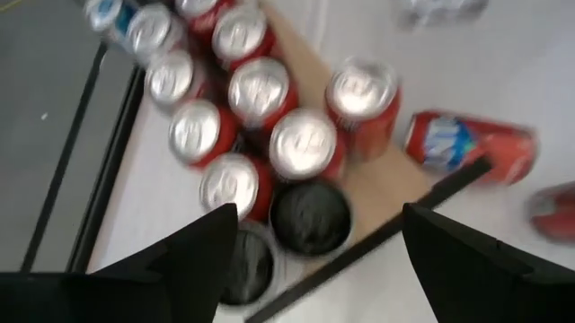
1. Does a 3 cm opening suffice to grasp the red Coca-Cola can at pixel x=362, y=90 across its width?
no
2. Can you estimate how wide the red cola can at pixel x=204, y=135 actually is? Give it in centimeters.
6.3 cm
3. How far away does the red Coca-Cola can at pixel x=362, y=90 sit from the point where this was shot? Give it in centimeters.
23.1 cm
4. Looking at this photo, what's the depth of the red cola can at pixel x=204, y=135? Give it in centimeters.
25.8 cm
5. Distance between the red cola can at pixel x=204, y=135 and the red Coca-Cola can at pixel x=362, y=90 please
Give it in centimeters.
14.0 cm
